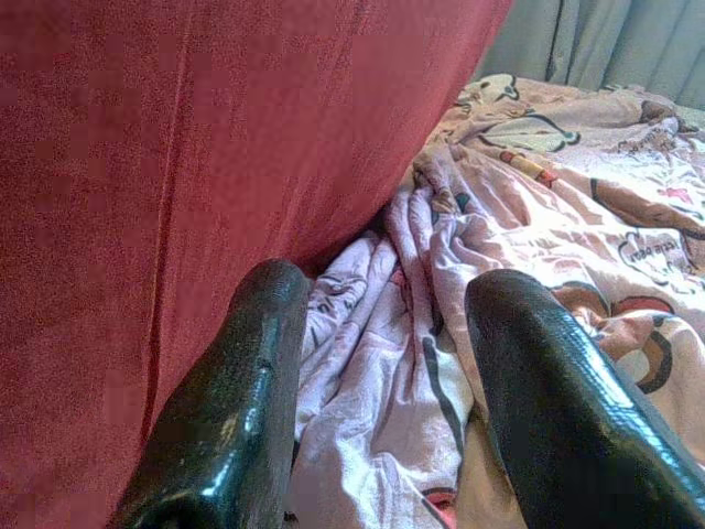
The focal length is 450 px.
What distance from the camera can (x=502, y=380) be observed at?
0.085 metres

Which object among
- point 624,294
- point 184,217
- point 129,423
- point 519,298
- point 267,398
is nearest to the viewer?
point 267,398

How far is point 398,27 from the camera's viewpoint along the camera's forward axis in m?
0.244

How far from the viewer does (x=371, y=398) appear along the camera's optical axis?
360 mm

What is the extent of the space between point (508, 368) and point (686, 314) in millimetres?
571

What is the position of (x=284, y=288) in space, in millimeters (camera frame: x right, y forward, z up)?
(-14, 94, -5)

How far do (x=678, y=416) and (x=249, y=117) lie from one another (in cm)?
47.3

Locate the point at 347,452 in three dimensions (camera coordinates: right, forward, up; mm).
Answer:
(-3, 324, -136)

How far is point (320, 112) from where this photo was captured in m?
0.214

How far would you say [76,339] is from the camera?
0.432 feet

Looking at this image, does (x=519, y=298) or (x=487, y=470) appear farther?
(x=487, y=470)

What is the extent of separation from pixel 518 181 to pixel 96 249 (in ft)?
2.551

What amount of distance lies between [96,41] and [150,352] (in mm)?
129

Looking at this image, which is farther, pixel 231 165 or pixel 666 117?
pixel 666 117

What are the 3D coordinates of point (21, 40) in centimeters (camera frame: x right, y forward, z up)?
(-5.5, 7.4, 3.7)

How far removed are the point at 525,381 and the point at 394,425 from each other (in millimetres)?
299

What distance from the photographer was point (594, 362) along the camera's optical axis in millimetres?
64

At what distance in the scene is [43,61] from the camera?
79 millimetres

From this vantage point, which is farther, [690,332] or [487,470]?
[690,332]

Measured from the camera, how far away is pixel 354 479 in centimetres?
31.0

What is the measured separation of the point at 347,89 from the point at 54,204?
0.166 m

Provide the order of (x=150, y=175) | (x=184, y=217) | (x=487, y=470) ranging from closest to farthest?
(x=150, y=175) → (x=184, y=217) → (x=487, y=470)

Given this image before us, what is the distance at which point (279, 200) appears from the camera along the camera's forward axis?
0.785 ft
